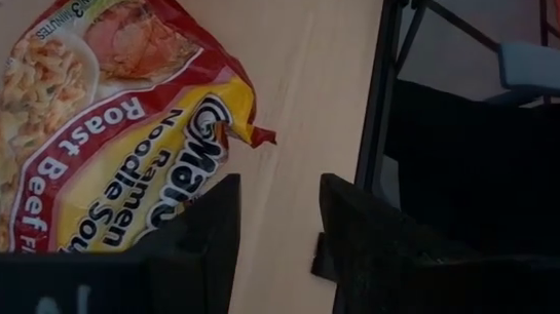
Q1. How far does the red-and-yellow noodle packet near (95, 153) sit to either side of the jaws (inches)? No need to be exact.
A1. 3 left

